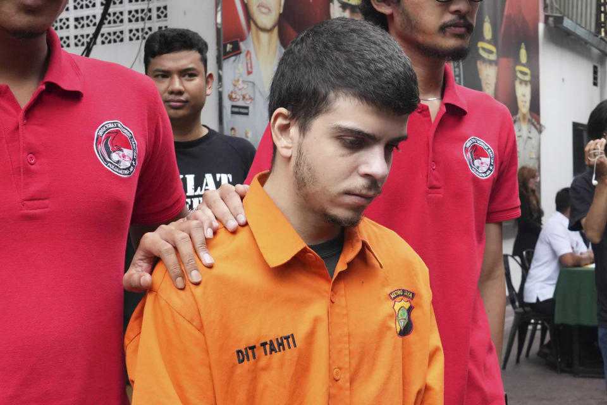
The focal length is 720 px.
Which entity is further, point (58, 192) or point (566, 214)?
point (566, 214)

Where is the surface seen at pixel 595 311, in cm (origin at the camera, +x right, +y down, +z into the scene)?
(279, 104, 688)

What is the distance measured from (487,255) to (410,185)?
527 mm

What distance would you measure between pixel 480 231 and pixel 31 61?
1353mm

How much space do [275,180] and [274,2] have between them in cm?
503

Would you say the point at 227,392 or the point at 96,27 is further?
the point at 96,27

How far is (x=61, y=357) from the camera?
1.56 meters

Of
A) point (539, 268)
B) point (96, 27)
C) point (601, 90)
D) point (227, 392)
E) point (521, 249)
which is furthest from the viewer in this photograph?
point (601, 90)

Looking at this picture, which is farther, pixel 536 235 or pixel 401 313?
pixel 536 235

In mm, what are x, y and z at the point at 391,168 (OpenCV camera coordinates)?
(252, -98, 2051)

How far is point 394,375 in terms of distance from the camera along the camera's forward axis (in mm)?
1575

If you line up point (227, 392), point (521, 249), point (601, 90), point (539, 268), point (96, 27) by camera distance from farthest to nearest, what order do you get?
point (601, 90)
point (521, 249)
point (539, 268)
point (96, 27)
point (227, 392)

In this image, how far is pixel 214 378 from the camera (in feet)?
4.69

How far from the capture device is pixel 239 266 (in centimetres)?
150

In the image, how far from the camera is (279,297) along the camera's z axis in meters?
1.50

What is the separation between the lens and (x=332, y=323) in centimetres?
154

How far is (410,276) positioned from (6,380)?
3.02ft

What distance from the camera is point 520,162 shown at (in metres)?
11.6

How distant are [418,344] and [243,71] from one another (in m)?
4.72

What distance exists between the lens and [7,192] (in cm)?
152

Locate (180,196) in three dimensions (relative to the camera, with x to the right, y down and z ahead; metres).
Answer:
(-0.35, -0.02, 2.03)

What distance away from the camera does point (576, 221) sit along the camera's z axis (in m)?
4.38

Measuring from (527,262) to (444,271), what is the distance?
6932 mm
